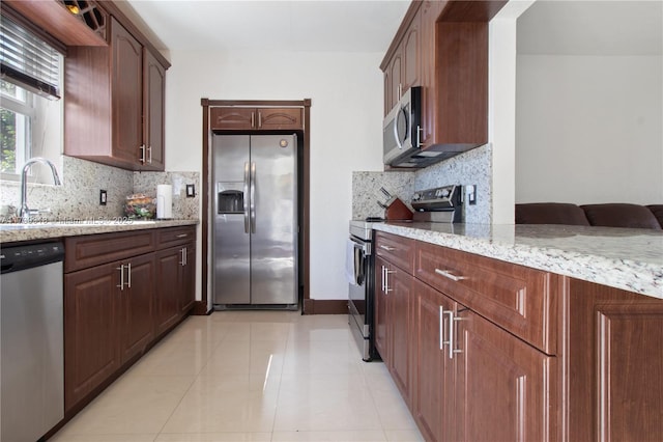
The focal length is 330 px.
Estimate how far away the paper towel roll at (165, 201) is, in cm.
310.2
